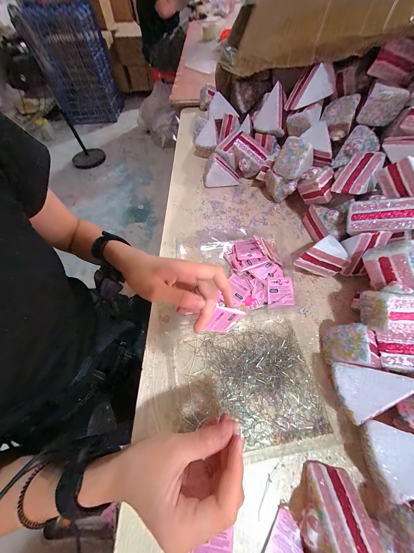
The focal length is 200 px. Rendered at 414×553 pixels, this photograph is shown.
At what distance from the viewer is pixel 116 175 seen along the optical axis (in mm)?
1822

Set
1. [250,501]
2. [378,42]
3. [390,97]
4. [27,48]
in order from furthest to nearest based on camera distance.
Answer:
[27,48], [390,97], [378,42], [250,501]

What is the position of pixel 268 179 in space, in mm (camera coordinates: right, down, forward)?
(138, -217, 445)

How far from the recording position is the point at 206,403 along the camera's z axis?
0.916 ft

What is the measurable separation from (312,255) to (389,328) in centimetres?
13.4

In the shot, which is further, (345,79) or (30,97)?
(30,97)

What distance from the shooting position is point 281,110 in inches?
16.90

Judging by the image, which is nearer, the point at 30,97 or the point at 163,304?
the point at 163,304

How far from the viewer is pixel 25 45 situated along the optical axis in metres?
1.377

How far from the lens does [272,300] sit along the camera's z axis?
0.332 metres

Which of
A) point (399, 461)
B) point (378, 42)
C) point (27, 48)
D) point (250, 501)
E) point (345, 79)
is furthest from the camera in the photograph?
point (27, 48)

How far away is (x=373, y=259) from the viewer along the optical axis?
0.281m

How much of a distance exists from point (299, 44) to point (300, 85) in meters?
0.197

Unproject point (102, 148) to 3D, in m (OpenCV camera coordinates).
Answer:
(-1.103, -1.347, 2.088)

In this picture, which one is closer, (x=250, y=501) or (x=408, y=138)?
(x=250, y=501)

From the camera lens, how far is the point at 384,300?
0.807ft

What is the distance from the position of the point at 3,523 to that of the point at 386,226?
1.983 ft

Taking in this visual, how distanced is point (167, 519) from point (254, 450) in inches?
5.71

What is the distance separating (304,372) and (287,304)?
4.05 inches

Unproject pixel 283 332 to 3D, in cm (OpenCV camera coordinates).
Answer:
(12.3, 9.0, 32.0)

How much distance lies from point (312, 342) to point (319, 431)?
114mm

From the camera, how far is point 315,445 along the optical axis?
25.3cm

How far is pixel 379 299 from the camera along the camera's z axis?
0.833 ft
